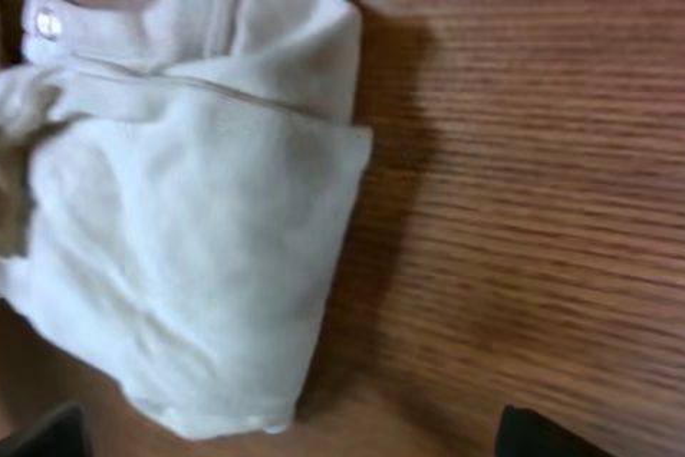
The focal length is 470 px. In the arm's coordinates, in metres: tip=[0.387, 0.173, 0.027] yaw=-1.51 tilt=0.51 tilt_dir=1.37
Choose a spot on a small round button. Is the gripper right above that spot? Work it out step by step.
Small round button: at (48, 23)
Going straight down, the gripper lands at: (371, 347)
Gap right in the image ≈ -0.089 m
Gap up in the image ≈ 0.085 m
Image right, in the arm's axes = (cos(yaw), sin(yaw)) = (cos(-1.51), sin(-1.51)) = (0.061, -0.998)
Image up, in the arm's axes = (-sin(yaw), cos(yaw)) = (0.998, 0.061)
Move = gap right · image right + gap up · image up = -0.089 · (0.061, -0.998) + 0.085 · (0.998, 0.061) = (0.079, 0.094) m
Goal = tip + move = (0.387, 0.173) + (0.079, 0.094) = (0.466, 0.267) m
Length of the move = √(0.079² + 0.094²) = 0.123 m
Lined up (within 0.02 m)? 0.123 ≥ 0.02, so no
